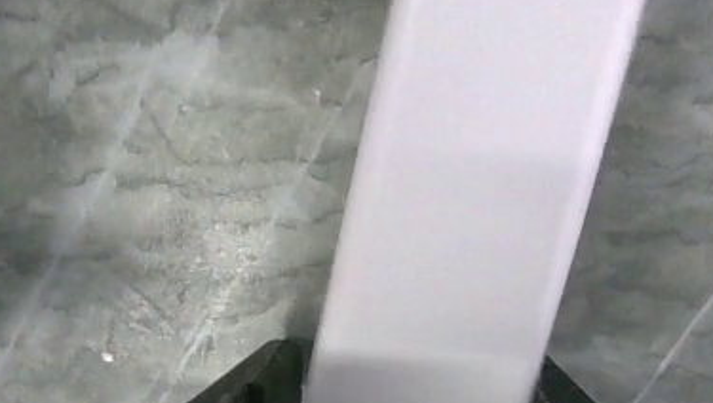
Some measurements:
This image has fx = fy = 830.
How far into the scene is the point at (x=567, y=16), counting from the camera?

About 9.4 centimeters.

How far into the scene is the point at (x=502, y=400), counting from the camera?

About 10.9 centimeters.

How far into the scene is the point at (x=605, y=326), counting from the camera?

About 14.5 centimeters.

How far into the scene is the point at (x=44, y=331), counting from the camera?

About 15.6 centimeters.

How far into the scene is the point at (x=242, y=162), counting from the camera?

About 14.2 centimeters.

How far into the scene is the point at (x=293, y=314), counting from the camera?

About 15.0 centimeters.

